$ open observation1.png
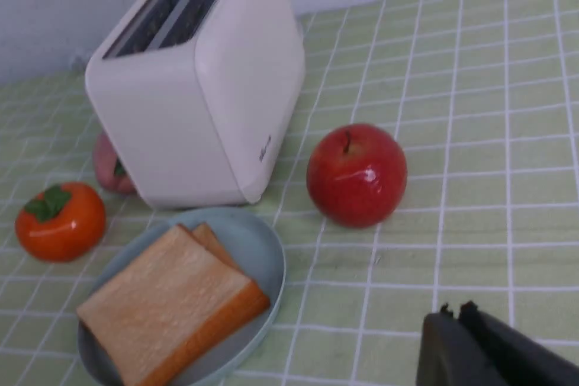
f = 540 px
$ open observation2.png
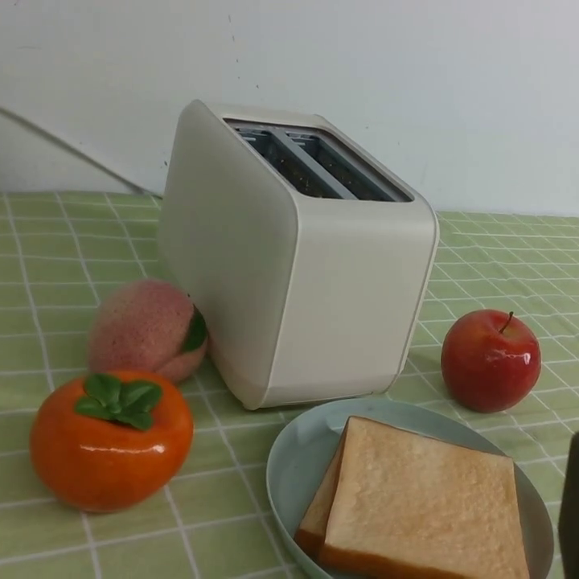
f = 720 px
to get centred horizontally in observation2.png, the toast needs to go left.
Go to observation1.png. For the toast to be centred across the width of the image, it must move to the right.
